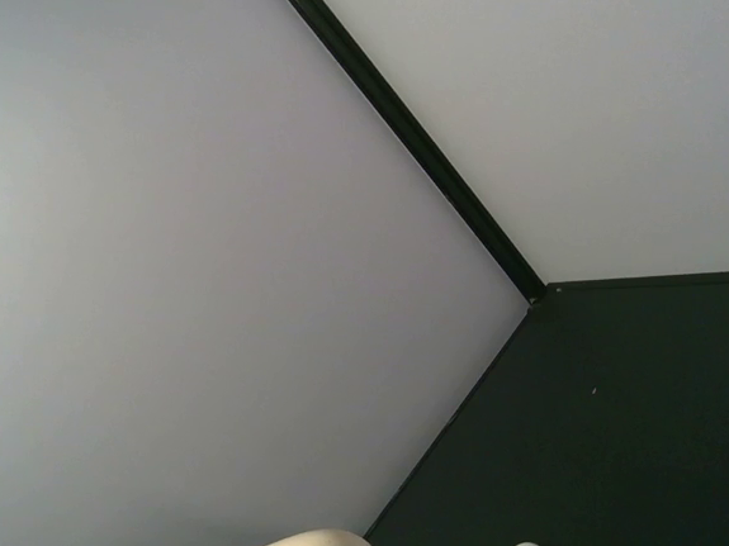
Query: Does the surface at (5,470) appear closer to the camera than the surface at (354,528) in this picture? True or false?
Result: True
Query: Does the surface at (455,232) appear closer to the camera than the surface at (110,323) in this picture? True or false?
Result: False
Query: Determine whether the surface at (601,229) is located at a distance greater than 0.5 m from the camera. True or false?
Result: True
Query: What's the length of the vector from the surface at (5,470) to the surface at (422,466)?
Result: 0.526 m
Query: How far is the surface at (425,407) from me, looking through this camera?
Result: 0.857 m
